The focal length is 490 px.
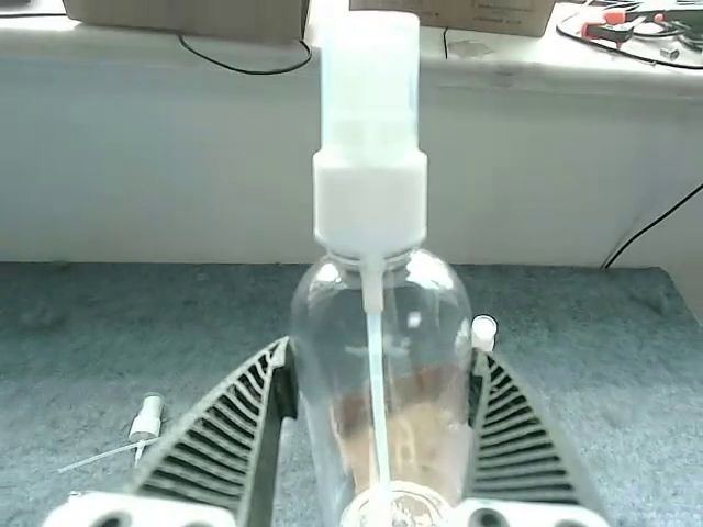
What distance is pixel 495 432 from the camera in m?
0.097

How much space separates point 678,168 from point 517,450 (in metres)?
0.569

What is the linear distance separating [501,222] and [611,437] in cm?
25.4

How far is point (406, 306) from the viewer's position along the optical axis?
0.352 feet

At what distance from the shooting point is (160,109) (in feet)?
1.512

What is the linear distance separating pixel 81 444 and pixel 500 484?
0.442 meters

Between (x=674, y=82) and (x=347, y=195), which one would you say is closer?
(x=347, y=195)

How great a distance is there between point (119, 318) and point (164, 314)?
0.146 feet

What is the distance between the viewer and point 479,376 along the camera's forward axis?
0.377 ft

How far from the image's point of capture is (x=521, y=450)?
9.2 centimetres

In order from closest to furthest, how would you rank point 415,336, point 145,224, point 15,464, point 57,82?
point 415,336, point 15,464, point 57,82, point 145,224

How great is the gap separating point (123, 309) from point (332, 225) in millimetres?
501

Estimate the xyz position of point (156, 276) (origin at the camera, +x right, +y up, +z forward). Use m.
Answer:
(-0.239, -0.014, 0.571)

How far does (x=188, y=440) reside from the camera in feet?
0.304

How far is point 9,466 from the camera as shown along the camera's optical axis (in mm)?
401

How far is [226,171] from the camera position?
513 mm

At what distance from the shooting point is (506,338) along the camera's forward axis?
544mm

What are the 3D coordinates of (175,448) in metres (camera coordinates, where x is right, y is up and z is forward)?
(-0.035, -0.034, 0.091)

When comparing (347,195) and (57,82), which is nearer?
(347,195)

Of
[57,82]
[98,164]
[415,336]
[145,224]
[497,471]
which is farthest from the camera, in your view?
[145,224]

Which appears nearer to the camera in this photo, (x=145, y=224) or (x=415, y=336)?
(x=415, y=336)

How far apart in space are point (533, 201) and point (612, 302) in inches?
6.36

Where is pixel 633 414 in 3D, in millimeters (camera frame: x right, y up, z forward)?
(263, -147, 486)
